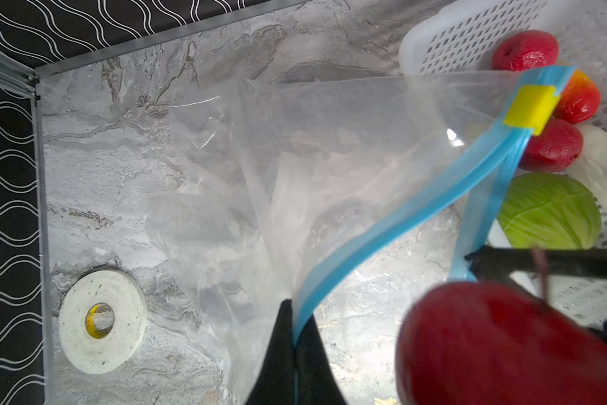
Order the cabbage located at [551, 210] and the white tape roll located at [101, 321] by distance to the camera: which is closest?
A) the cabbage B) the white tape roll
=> A
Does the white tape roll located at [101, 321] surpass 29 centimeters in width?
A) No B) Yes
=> A
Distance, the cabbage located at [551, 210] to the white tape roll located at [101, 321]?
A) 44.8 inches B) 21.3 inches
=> B
